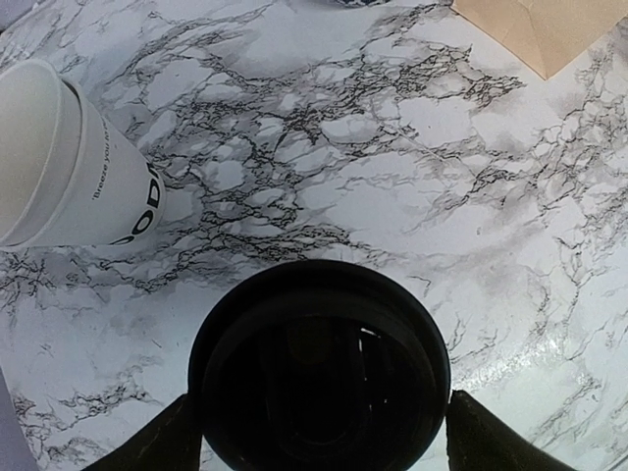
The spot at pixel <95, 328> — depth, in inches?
8.3 in
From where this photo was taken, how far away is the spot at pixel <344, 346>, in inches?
3.5 in
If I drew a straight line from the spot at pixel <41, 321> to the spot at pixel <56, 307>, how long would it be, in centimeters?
2.5 cm
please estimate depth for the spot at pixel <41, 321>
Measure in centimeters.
21.0 cm
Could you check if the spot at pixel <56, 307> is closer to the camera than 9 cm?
No
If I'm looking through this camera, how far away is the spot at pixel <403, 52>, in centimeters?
22.8 cm
